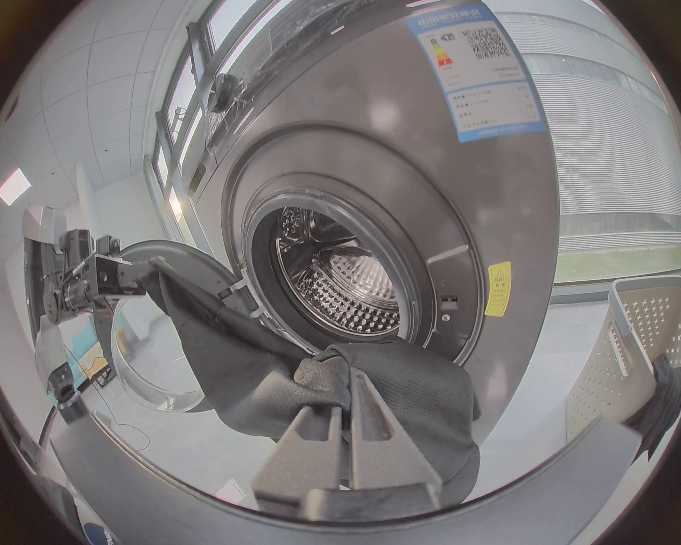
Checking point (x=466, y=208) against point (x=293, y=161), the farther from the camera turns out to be point (x=293, y=161).
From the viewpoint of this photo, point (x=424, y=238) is 15.7 centimeters away.
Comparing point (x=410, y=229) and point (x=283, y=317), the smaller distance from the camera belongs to point (x=410, y=229).
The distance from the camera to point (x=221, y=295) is 35.2 centimeters.
